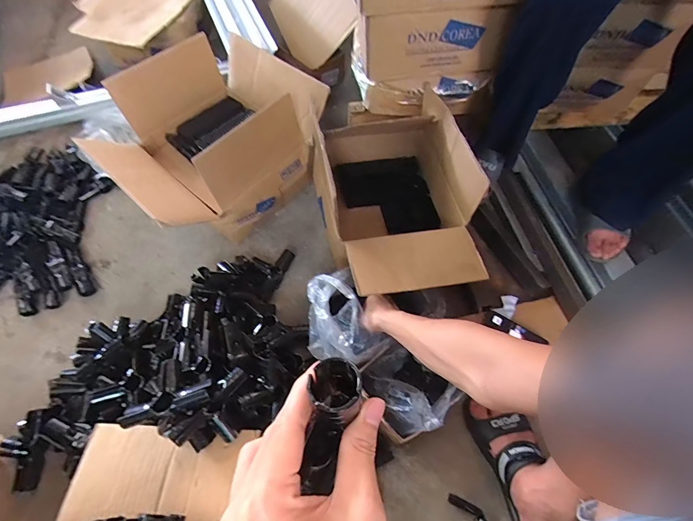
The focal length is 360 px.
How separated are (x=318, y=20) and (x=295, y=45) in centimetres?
12.4

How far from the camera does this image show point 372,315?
0.656 meters

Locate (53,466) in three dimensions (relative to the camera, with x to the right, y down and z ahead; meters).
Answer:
(-0.530, 0.372, 0.643)

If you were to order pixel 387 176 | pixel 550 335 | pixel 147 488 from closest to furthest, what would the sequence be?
1. pixel 147 488
2. pixel 550 335
3. pixel 387 176

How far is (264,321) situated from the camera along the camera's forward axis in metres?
0.699

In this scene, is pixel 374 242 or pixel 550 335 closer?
pixel 374 242

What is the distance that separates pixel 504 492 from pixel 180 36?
1.494 metres

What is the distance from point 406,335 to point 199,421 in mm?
333

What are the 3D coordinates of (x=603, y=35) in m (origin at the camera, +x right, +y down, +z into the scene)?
(0.476, -0.415, 0.658)

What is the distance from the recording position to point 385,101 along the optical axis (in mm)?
859

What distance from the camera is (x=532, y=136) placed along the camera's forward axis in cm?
100.4

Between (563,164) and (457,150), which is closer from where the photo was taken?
(457,150)

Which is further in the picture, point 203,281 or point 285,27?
point 285,27

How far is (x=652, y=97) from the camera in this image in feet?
2.943

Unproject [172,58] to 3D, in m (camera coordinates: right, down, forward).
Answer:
(-0.408, -0.471, 0.833)

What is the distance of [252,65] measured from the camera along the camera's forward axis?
0.887m

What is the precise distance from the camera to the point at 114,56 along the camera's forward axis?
119.7 centimetres

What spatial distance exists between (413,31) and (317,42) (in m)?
0.513

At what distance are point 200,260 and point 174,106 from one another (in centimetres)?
39.6

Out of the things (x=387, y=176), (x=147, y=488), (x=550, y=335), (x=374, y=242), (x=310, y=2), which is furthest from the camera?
(x=310, y=2)

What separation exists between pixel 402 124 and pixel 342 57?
0.463 meters

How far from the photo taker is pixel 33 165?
37.15 inches

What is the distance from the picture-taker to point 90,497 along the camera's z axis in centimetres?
50.7
